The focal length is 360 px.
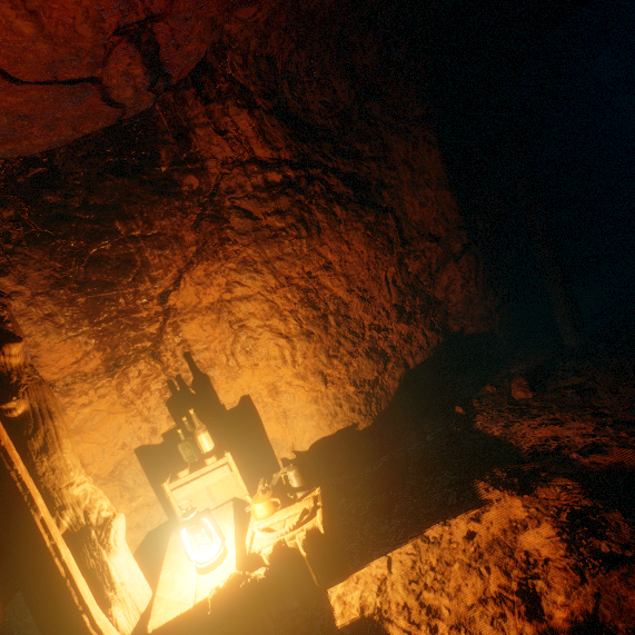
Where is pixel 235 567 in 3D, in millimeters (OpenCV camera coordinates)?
(-563, 1726, 2488)

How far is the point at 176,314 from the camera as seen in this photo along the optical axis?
165 inches

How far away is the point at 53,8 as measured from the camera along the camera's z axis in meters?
2.35

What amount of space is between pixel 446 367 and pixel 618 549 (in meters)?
3.25

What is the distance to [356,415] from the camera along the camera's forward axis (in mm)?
4216

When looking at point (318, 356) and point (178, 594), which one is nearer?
point (178, 594)

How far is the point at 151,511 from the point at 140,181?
3.68 metres

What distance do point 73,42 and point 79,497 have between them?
319cm

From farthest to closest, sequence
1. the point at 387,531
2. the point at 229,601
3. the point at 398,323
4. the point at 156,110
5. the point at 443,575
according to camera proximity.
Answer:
the point at 398,323 → the point at 156,110 → the point at 387,531 → the point at 443,575 → the point at 229,601

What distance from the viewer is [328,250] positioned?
14.3 feet

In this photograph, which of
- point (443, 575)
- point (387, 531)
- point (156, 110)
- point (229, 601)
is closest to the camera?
point (229, 601)

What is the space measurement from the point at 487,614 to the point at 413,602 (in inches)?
18.0

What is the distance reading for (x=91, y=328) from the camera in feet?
12.9

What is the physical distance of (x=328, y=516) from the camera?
9.57 feet

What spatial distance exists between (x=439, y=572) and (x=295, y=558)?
1.07 meters

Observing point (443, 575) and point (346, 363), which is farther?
point (346, 363)

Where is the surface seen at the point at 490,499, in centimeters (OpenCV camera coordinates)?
(136, 142, 273)

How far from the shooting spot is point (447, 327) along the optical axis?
5294 millimetres

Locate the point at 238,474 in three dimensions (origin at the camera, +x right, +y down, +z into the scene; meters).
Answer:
(-0.75, 1.51, 3.47)

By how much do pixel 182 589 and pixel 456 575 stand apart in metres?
1.86

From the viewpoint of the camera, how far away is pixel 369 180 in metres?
4.49

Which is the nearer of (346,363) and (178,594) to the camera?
(178,594)

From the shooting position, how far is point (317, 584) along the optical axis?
2712mm
